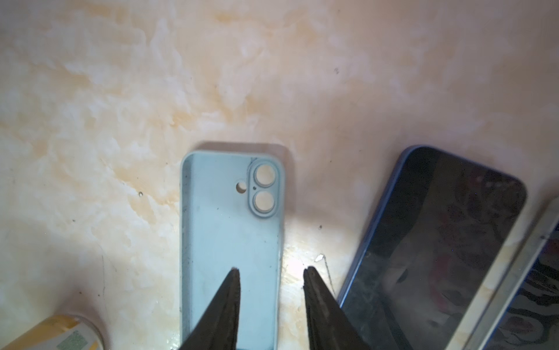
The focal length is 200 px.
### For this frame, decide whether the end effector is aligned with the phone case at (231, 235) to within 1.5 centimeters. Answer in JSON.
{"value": false}

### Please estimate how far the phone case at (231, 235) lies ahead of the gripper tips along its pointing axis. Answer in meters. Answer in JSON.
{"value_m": 0.048}

